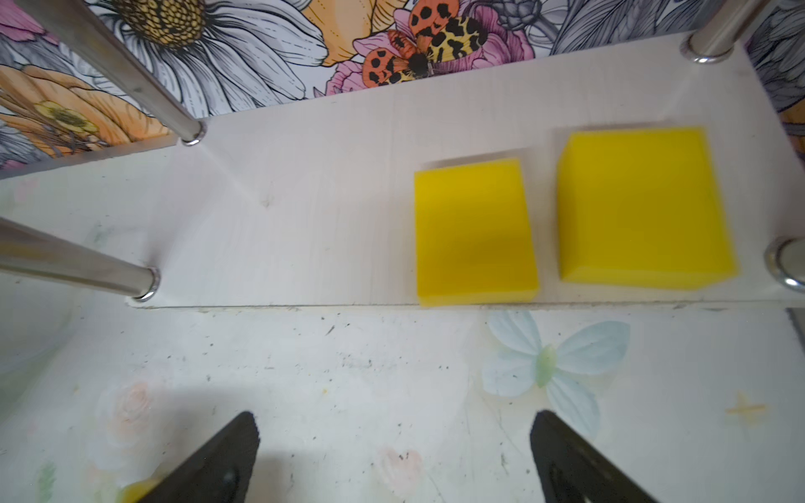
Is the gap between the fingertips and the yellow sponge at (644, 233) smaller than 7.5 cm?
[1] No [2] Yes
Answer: [1] No
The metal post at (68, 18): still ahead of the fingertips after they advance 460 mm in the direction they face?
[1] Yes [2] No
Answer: [2] No
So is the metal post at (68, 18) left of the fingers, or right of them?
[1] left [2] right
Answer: [1] left
